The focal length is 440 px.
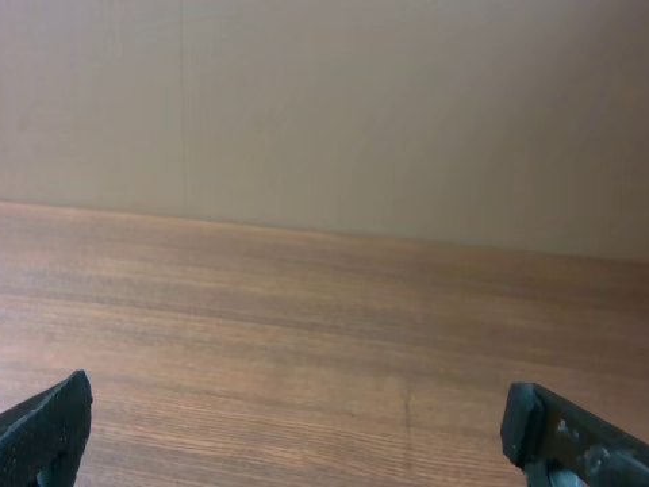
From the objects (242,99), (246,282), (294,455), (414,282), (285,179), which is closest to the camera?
(294,455)

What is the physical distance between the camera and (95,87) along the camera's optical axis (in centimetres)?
57.1

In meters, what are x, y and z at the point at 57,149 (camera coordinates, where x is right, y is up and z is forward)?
(-0.385, 0.136, 0.611)

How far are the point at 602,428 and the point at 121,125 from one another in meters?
0.642

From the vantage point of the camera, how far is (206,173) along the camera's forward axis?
0.616 metres

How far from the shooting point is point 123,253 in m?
0.528

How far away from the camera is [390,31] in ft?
1.730

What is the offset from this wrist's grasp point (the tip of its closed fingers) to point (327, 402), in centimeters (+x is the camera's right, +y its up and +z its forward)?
(0.7, -9.0, 25.0)

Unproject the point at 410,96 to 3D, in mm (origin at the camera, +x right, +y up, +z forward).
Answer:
(108, 185, 558)

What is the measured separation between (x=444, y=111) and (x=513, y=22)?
12.2 cm

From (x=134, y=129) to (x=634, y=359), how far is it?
2.108 ft

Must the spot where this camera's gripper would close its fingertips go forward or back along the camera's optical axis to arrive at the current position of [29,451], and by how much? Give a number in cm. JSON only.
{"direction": "back", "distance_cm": 2.3}

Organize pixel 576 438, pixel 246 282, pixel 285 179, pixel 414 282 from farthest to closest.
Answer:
pixel 285 179, pixel 414 282, pixel 246 282, pixel 576 438

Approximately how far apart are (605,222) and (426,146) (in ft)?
0.892

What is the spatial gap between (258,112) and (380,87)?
0.527 feet

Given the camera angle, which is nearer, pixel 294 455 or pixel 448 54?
pixel 294 455

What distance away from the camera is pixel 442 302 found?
494 millimetres

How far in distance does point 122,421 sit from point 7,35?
538 mm

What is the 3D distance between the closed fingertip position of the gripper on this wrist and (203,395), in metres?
0.273

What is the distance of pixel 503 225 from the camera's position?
626mm

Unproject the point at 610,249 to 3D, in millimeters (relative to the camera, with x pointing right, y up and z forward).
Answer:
(403, -9, 633)

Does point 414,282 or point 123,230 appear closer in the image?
point 414,282

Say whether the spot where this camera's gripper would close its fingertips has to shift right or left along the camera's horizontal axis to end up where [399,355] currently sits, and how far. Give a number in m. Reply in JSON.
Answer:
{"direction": "right", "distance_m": 0.073}

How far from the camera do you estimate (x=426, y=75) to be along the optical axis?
54.6 centimetres

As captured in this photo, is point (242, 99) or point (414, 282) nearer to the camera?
point (414, 282)

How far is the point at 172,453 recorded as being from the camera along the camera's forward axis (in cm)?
28.9

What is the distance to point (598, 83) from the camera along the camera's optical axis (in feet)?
1.775
